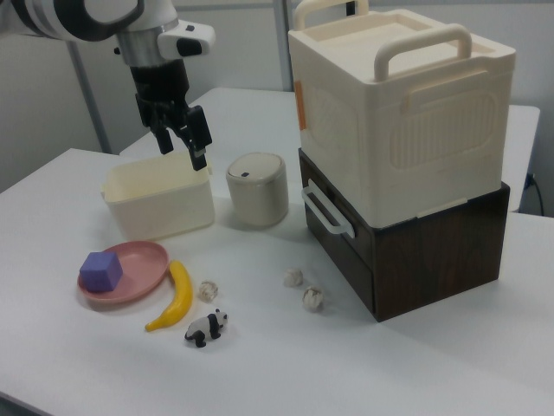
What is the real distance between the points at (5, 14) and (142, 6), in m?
0.17
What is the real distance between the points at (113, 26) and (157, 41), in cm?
7.5
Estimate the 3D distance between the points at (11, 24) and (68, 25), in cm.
11.0
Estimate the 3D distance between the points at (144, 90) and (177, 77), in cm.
4.9
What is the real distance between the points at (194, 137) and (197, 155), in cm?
4.0
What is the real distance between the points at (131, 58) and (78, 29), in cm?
10.6
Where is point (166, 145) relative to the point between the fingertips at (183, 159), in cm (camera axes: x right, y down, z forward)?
-3.2, -2.6, 2.1
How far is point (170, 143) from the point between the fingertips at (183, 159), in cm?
4.7
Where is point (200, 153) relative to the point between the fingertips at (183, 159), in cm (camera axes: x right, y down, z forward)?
3.3, -0.4, -5.0
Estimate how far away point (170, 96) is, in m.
0.74
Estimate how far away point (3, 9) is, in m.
0.64
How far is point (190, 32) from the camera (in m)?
0.70
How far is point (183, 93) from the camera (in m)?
0.75
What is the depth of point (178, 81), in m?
0.74
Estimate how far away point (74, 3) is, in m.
0.58
